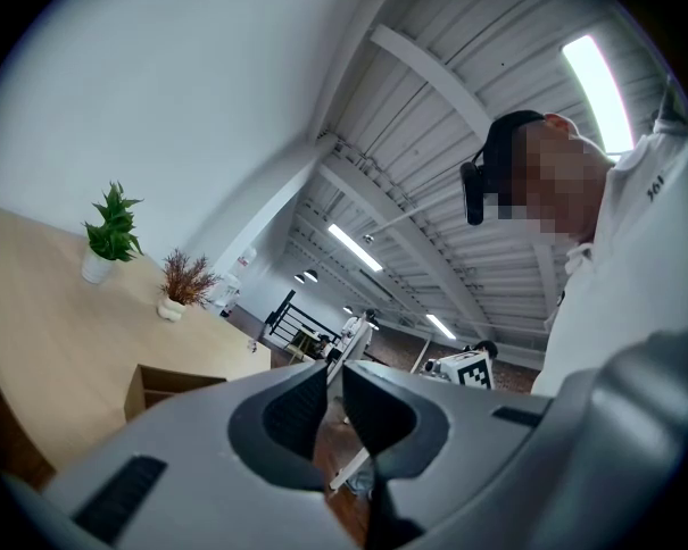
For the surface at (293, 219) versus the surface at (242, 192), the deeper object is the surface at (293, 219).
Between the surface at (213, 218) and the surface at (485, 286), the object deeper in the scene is the surface at (485, 286).
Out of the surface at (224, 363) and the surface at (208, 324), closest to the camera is the surface at (224, 363).
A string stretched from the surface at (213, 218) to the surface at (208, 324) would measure 3 feet.
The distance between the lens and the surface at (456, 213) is 6 feet.
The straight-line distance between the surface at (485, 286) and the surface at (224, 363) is 12 feet.
